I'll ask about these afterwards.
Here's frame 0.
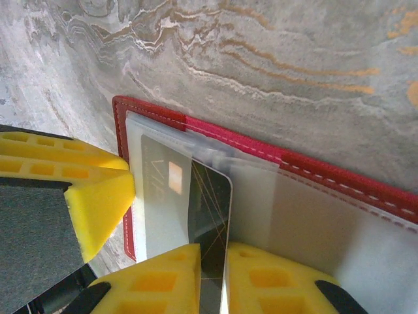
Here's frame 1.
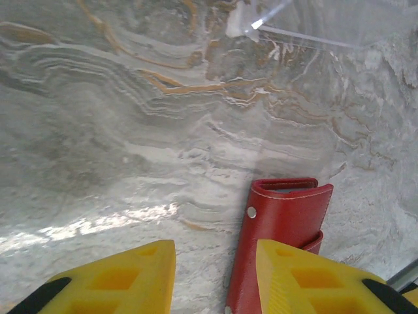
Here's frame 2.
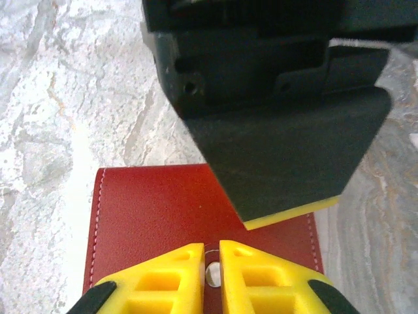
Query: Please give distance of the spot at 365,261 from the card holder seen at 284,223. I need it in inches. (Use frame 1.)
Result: They're about 8.8 inches apart.
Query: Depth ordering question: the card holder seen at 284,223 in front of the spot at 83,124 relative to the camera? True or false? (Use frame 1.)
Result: false
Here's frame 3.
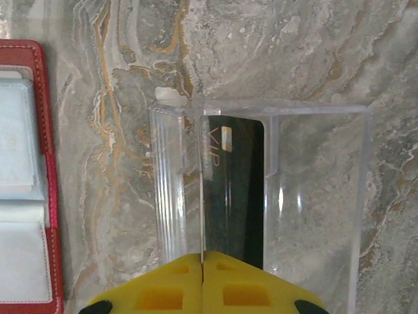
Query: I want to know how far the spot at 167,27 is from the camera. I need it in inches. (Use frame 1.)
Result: I'd say 4.3 inches.
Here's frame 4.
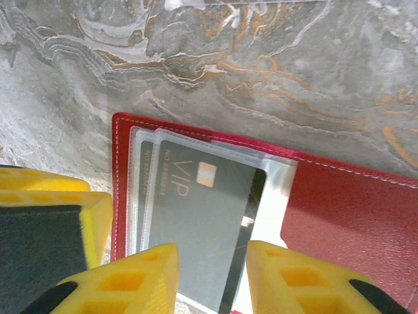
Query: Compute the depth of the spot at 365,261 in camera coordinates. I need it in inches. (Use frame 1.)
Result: The depth is 12.0 inches.
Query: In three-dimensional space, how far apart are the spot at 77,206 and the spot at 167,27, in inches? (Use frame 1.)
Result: Roughly 3.4 inches in a straight line.
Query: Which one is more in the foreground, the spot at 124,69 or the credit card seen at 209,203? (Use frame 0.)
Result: I'd say the credit card seen at 209,203.
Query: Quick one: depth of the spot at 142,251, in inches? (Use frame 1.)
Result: 3.1 inches from the camera.
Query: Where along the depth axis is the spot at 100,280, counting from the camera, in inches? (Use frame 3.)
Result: Looks like 7.0 inches.
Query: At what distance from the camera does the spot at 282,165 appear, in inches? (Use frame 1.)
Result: I'd estimate 6.9 inches.
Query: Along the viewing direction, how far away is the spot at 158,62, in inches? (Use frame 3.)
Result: Roughly 6.0 inches from the viewpoint.
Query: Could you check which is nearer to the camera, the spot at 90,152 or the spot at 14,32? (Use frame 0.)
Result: Looks like the spot at 90,152.
